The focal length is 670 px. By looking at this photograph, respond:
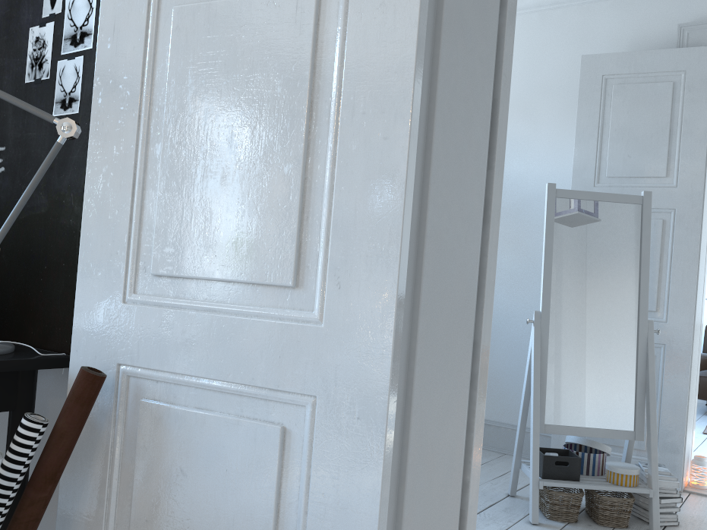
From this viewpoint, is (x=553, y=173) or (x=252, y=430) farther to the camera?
(x=553, y=173)

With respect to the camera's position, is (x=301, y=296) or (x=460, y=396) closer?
(x=301, y=296)

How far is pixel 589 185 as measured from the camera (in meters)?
3.76

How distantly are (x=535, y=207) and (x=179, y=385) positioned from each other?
3295 millimetres

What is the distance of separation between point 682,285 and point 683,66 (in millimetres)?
1161

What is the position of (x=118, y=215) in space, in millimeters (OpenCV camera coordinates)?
(-441, -93, 1264)

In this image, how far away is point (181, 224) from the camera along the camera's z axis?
3.93 ft

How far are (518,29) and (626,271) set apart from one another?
1.92 m

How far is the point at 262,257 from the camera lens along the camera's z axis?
1.12m

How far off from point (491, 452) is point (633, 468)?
4.13 ft

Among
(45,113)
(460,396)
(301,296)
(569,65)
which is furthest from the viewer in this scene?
(569,65)

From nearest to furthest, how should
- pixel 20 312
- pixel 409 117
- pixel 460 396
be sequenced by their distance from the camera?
pixel 409 117 < pixel 460 396 < pixel 20 312

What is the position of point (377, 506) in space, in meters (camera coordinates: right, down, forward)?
(0.04, 0.36, 1.00)

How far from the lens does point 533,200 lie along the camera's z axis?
412 cm

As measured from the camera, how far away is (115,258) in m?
1.26

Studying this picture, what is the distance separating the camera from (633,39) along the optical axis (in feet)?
12.6

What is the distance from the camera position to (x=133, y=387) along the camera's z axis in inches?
48.5

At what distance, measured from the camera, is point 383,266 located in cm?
102

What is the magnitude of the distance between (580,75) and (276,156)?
317cm

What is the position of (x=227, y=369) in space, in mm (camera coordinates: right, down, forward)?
(-213, 177, 1137)

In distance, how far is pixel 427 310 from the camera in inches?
43.2

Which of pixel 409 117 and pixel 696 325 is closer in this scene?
pixel 409 117

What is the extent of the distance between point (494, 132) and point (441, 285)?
0.36m
